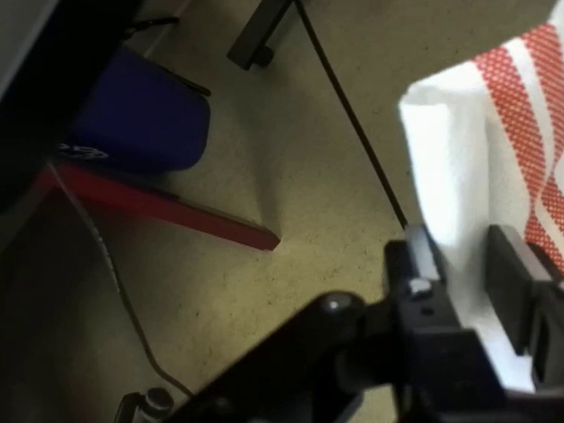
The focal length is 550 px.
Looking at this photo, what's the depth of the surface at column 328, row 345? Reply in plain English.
Seen from the camera, the surface at column 328, row 345 lies at a depth of 10.7 centimeters.
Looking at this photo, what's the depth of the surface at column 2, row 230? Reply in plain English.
Seen from the camera, the surface at column 2, row 230 lies at a depth of 206.7 centimeters.
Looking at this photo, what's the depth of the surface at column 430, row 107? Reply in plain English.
Seen from the camera, the surface at column 430, row 107 lies at a depth of 13.5 centimeters.
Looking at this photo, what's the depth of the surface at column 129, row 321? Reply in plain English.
Seen from the camera, the surface at column 129, row 321 lies at a depth of 158.4 centimeters.
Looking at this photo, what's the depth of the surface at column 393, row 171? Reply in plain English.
Seen from the camera, the surface at column 393, row 171 lies at a depth of 113.9 centimeters.
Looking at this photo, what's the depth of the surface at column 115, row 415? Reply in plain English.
Seen from the camera, the surface at column 115, row 415 lies at a depth of 145.0 centimeters.
